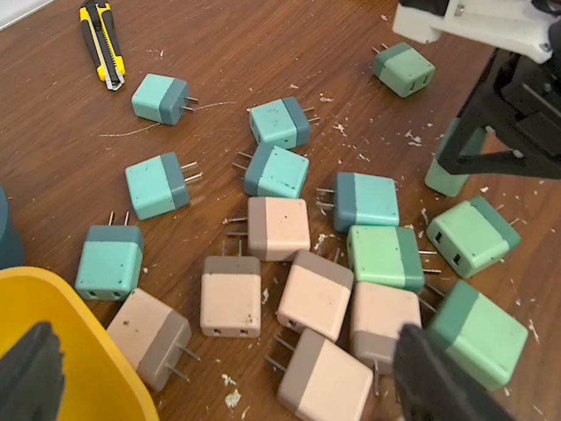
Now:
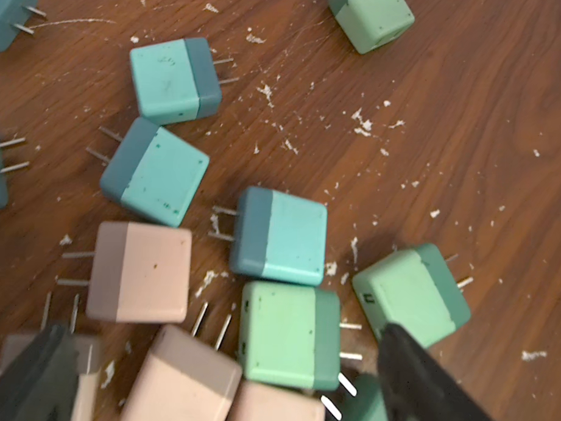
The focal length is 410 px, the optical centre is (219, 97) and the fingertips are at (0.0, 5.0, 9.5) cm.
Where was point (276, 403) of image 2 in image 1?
[381, 292]
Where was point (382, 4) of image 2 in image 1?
[408, 62]
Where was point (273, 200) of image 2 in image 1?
[355, 176]
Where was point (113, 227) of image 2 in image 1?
[256, 199]
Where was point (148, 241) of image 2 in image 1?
[279, 204]
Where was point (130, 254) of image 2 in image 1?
[269, 211]
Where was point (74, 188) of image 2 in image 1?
[226, 192]
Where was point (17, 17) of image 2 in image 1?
[182, 103]
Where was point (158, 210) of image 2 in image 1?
[282, 188]
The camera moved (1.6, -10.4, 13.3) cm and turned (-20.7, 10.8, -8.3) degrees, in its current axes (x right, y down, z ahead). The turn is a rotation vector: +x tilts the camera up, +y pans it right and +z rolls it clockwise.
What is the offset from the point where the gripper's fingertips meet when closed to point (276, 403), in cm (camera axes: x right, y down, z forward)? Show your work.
Same point in image 1: (381, 292)
Lens distortion: small
With the camera's turn undone = (381, 292) rotated by (20.7, -10.8, 8.3) degrees = (270, 139)
Shift in y = 139 - 403 = -264 px
Pixels from centre = 139 - 97 = 42 px
Depth = (focal length · move down - pixels from centre · move ahead) / shift = (410 · (-10.4) - 42 · 13.3) / (-264) = (-4264 - 558.6) / (-264) = -4822.6 / (-264) = 18.3 cm
Right of the camera ≈ 2.5 cm
Down from the camera ≈ 12.7 cm
Offset = (right, down, depth) - fingertips = (2.5, 12.7, 18.3) - (0.0, 5.0, 9.5) = (2.5, 7.7, 8.8) cm
If I closed now, would that point be between the fingertips? no
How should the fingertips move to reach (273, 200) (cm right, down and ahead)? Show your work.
Same point in image 1: (355, 176)
Lens distortion: small
With the camera's turn undone = (355, 176) rotated by (20.7, -10.8, 8.3) degrees = (270, 39)
Shift in y = 39 - 200 = -161 px
Pixels from centre = 39 - 97 = -58 px
Depth = (focal length · move down - pixels from centre · move ahead) / shift = (410 · (-10.4) - (-58) · 13.3) / (-161) = (-4264 - (-771.4)) / (-161) = -3492.6 / (-161) = 21.7 cm
Right of the camera ≈ 2.9 cm
Down from the camera ≈ 5.1 cm
Offset = (right, down, depth) - fingertips = (2.9, 5.1, 21.7) - (0.0, 5.0, 9.5) = (2.9, 0.1, 12.2) cm
If I closed now, would that point be between the fingertips? no
